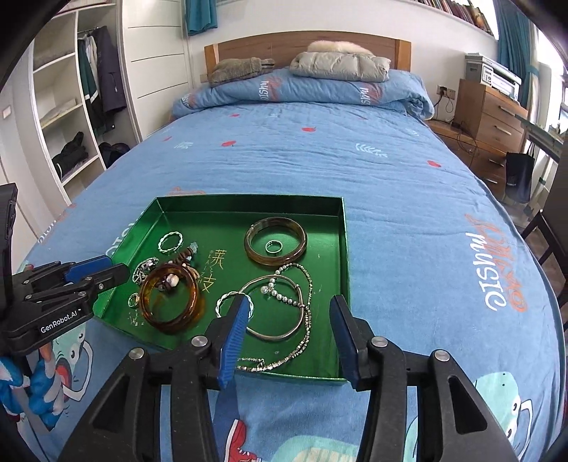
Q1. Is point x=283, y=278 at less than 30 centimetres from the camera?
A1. yep

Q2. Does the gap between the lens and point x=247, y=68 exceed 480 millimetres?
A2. yep

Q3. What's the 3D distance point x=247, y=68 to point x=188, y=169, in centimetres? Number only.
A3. 97.7

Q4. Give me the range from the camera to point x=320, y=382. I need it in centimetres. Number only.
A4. 14.6

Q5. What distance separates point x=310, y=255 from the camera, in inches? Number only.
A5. 10.1

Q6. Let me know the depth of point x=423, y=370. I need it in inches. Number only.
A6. 2.4

